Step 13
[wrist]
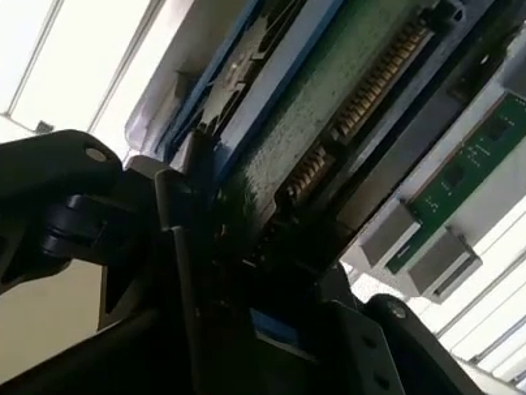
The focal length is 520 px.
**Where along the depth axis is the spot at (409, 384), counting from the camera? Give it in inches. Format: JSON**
{"answer_in": 4.2}

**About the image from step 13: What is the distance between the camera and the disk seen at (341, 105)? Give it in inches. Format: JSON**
{"answer_in": 4.1}

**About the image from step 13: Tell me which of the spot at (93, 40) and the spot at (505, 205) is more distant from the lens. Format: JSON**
{"answer": "spot at (505, 205)"}

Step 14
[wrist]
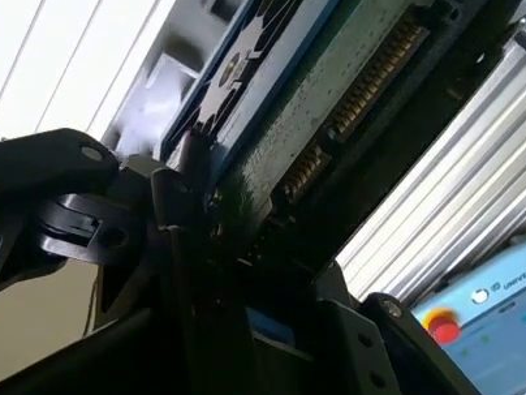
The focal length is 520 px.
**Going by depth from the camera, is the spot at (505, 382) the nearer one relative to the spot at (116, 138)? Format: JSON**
{"answer": false}

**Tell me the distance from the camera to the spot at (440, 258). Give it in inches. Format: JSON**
{"answer_in": 22.0}

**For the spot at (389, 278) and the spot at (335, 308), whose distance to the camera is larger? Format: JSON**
{"answer": "spot at (389, 278)"}

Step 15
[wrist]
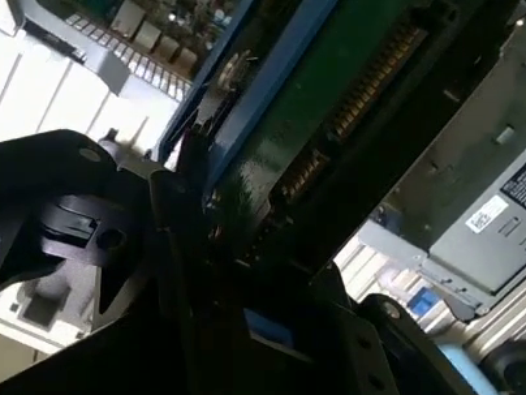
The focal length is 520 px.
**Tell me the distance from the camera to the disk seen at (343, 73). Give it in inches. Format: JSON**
{"answer_in": 4.1}

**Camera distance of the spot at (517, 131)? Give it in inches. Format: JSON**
{"answer_in": 13.4}

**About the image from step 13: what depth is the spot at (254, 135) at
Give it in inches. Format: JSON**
{"answer_in": 5.2}

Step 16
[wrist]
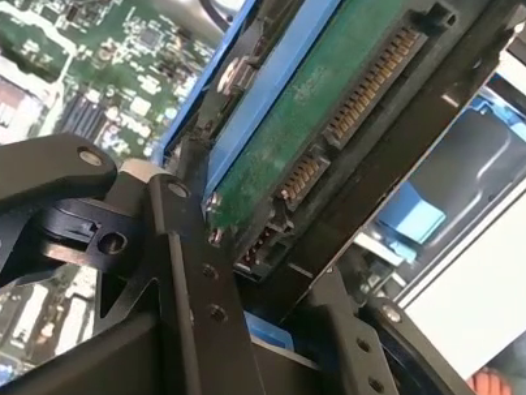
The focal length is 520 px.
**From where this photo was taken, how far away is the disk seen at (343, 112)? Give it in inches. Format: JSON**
{"answer_in": 4.2}

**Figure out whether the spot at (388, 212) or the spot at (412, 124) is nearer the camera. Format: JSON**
{"answer": "spot at (412, 124)"}

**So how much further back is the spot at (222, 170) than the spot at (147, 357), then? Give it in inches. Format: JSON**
{"answer_in": 2.1}

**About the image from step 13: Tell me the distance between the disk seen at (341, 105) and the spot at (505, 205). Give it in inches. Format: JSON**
{"answer_in": 8.8}

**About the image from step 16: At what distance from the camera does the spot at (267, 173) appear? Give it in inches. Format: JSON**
{"answer_in": 4.6}

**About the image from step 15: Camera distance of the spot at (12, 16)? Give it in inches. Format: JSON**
{"answer_in": 10.1}

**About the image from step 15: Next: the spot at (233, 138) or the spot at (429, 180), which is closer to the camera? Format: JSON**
{"answer": "spot at (233, 138)"}

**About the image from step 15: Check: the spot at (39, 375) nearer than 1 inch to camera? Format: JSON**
{"answer": false}

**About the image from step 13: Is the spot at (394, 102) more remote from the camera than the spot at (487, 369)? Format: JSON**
{"answer": false}

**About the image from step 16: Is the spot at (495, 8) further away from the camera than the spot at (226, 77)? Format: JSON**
{"answer": false}

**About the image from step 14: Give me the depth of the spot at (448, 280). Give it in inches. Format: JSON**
{"answer_in": 22.3}

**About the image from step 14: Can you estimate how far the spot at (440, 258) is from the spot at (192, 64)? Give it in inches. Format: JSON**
{"answer_in": 12.9}

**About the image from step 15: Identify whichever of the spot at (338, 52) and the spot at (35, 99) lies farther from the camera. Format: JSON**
{"answer": "spot at (35, 99)"}

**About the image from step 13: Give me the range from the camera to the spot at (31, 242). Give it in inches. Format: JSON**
{"answer_in": 3.8}

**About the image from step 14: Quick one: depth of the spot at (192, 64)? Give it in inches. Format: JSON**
{"answer_in": 16.7}

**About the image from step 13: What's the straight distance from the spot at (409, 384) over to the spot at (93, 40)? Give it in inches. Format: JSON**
{"answer_in": 8.1}

